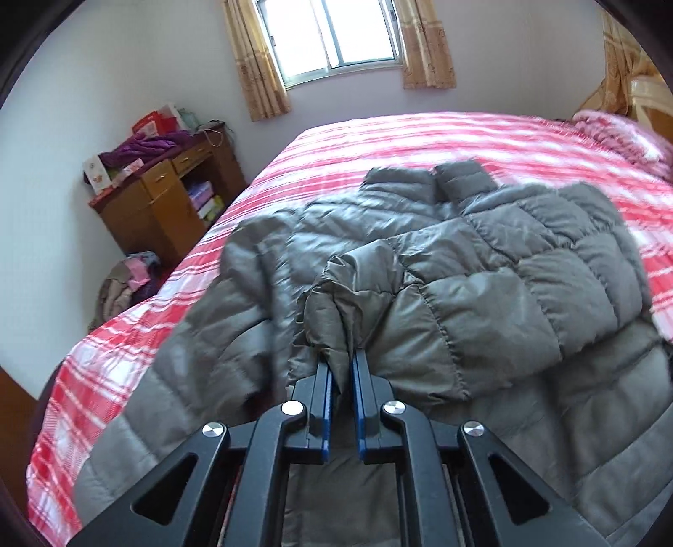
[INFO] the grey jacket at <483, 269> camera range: 151 mm.
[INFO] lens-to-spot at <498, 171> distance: 399 mm.
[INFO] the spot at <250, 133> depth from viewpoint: 1785 mm.
